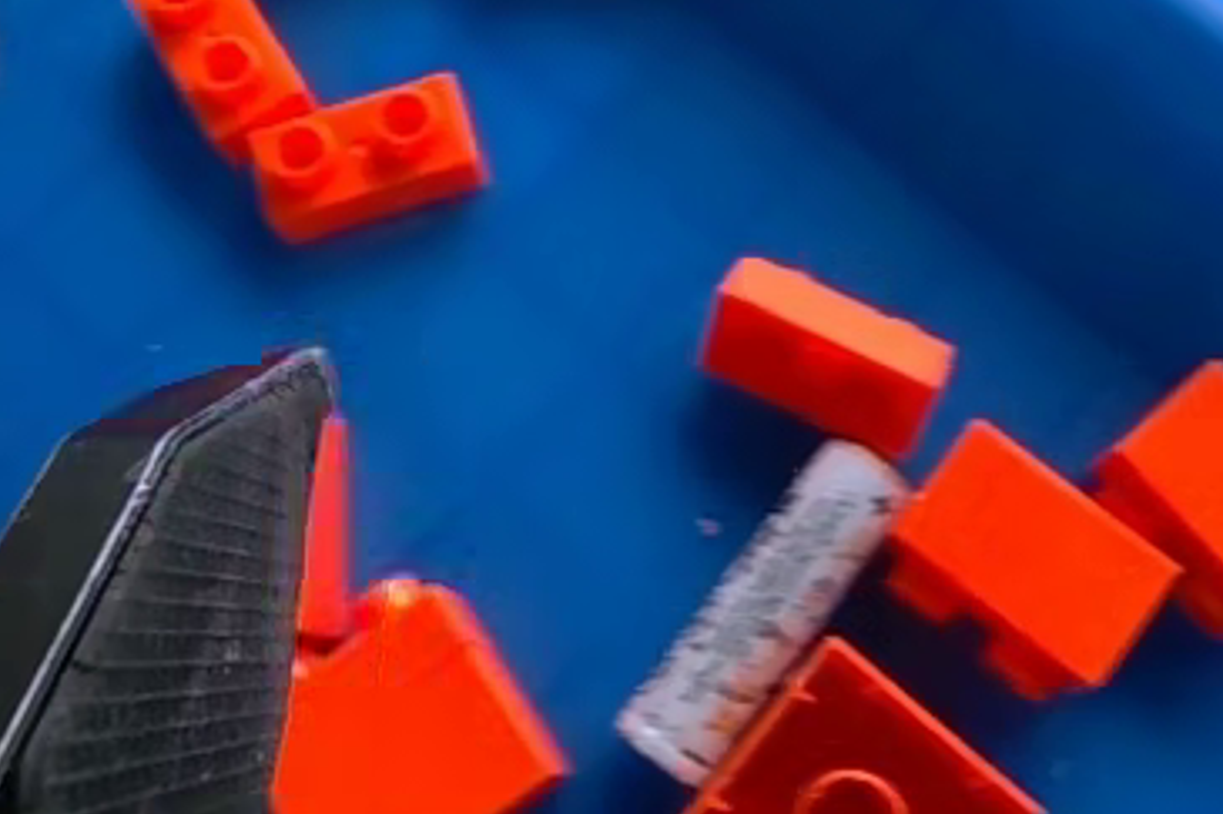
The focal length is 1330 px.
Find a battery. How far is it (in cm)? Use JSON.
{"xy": [819, 537], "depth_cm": 15.9}
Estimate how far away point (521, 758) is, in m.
0.152
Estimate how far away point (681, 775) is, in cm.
15.2
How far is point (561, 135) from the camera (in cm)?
19.2
